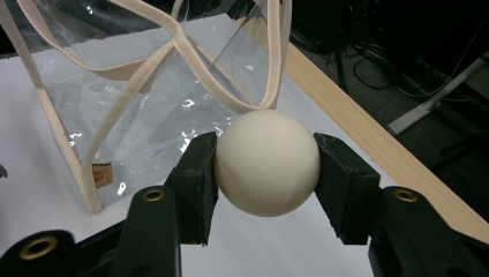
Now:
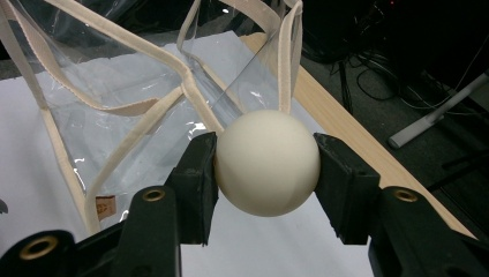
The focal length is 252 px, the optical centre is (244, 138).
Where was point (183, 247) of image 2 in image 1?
hidden
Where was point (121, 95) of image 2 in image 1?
hidden
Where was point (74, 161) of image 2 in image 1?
[70, 136]
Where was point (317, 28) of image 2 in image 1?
[313, 18]
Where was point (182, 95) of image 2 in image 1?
[173, 48]
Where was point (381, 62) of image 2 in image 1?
[377, 52]
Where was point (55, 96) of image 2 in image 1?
[50, 72]
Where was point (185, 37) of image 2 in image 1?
[178, 14]
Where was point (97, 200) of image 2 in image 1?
[93, 167]
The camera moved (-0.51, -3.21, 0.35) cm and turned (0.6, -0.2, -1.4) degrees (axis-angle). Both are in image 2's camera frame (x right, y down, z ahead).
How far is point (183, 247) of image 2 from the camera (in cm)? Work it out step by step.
Same point in image 1: hidden, so can't triangulate
Depth ≈ 27.4 cm
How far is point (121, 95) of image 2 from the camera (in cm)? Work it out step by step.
Same point in image 1: hidden, so can't triangulate
Depth ≈ 37.6 cm
